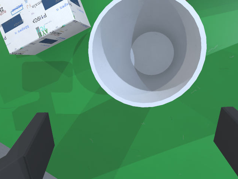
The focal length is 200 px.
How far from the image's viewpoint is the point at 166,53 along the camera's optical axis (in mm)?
228

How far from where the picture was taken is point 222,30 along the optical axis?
21.6 cm

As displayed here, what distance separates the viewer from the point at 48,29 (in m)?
0.207

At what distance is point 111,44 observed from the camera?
17.6 cm

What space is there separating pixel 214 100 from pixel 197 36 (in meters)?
0.120

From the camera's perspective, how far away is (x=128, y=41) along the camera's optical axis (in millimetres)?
214

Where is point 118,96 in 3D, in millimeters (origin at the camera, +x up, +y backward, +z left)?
(-5, -144, 0)

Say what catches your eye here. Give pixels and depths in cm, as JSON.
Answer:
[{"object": "box", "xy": [38, 23], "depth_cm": 20.8}, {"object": "cup", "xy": [147, 50], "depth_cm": 23.1}]

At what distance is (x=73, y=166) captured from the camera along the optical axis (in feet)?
0.917

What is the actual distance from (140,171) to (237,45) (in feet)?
0.599

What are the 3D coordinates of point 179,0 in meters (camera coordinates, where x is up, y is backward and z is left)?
(0.055, -0.127, -0.037)

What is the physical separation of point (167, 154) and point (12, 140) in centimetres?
22.5

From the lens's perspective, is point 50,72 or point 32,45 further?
point 50,72

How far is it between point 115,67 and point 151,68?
6.5 cm

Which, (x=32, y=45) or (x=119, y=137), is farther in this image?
(x=119, y=137)

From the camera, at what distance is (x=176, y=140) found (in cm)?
24.4

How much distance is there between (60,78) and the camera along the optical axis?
0.867 ft
